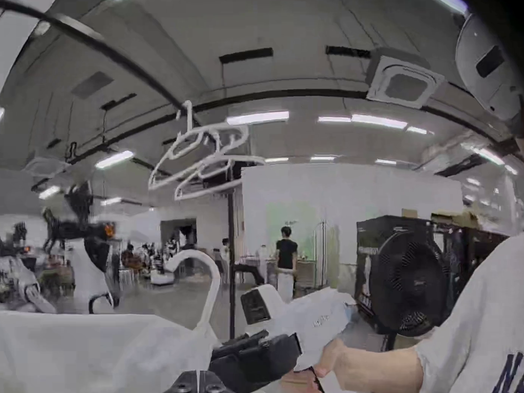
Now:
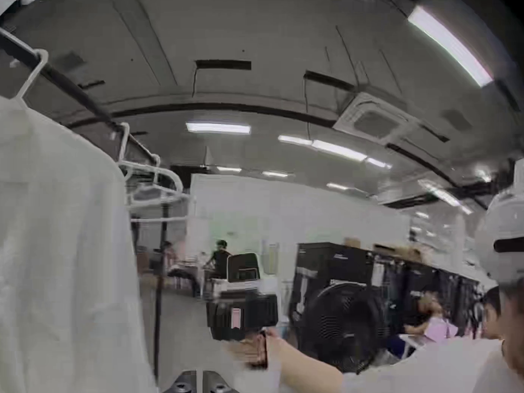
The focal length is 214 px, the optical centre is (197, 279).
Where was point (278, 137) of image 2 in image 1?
[317, 119]
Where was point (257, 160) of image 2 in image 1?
[301, 145]
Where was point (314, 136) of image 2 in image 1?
[352, 111]
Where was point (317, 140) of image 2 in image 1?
[355, 114]
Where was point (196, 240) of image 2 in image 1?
[255, 234]
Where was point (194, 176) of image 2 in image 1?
[243, 170]
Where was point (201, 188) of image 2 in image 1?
[252, 181]
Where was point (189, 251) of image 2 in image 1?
[249, 246]
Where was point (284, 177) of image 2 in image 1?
[331, 159]
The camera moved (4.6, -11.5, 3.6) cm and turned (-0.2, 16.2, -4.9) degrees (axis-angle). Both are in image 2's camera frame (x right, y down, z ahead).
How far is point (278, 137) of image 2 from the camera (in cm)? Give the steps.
Match in image 1: (317, 119)
Lens distortion: too large to triangulate
Depth by eye: about 334.9 cm
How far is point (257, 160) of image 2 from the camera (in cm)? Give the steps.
Match in image 1: (301, 145)
Lens distortion: too large to triangulate
Depth by eye: about 400.0 cm
